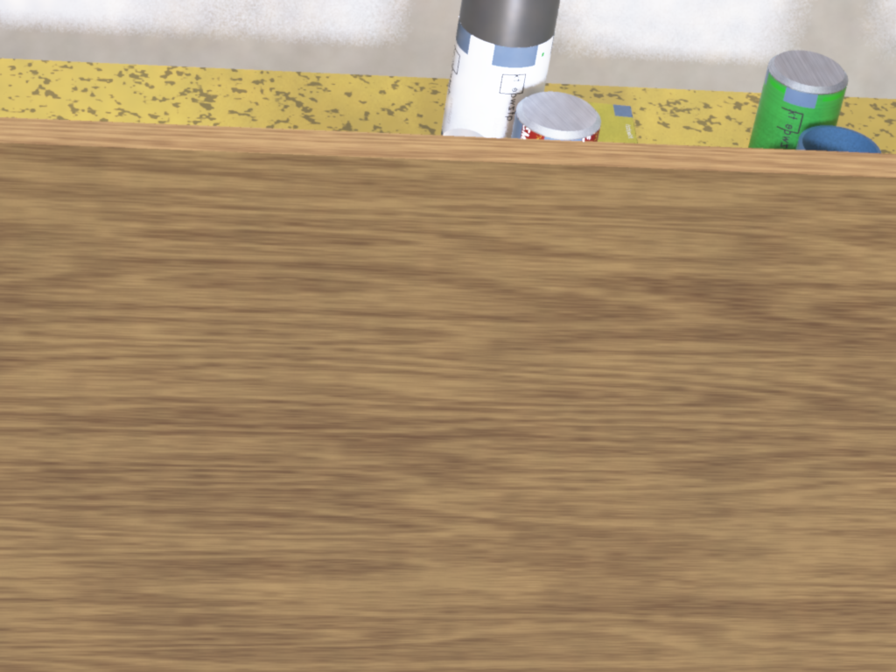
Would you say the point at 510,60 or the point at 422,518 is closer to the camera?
the point at 422,518

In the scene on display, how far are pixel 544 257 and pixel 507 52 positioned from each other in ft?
2.680

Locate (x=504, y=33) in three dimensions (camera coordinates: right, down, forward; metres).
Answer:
(0.043, -0.232, 1.864)

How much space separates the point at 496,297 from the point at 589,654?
0.236m

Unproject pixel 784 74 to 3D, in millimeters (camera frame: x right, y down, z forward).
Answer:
(271, -210, 1952)

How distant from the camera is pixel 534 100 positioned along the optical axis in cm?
186.6

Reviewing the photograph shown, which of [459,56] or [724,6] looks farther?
[724,6]

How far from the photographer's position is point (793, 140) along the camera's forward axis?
6.460 ft

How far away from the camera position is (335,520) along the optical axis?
1154 mm

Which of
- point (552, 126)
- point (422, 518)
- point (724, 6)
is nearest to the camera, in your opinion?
point (422, 518)

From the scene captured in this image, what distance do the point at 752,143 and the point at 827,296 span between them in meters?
0.904

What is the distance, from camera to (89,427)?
1.100m

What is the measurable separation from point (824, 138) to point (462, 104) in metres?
0.295

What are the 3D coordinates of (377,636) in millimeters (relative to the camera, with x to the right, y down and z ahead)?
(-35, 149, 1204)

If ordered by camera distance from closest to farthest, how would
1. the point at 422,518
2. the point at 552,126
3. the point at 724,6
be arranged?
the point at 422,518 → the point at 552,126 → the point at 724,6

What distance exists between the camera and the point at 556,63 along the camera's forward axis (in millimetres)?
2333

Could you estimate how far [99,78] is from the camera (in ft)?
6.699

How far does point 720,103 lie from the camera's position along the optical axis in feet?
7.046

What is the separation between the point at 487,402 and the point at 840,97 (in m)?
0.915

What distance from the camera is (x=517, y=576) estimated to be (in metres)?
1.192

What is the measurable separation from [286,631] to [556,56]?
1223 mm

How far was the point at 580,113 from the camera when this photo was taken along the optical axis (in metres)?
1.860
